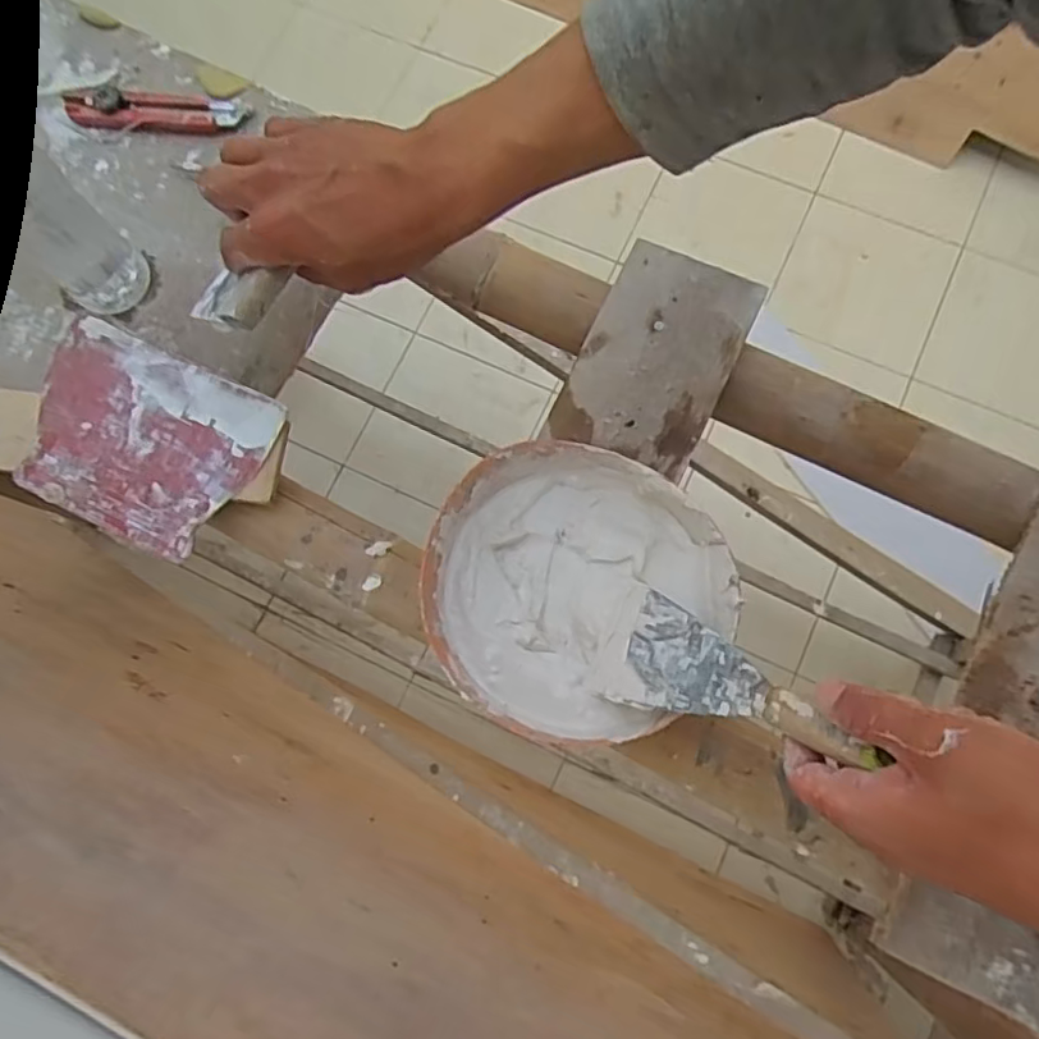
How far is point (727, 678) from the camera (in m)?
0.367
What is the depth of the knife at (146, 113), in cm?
56.5
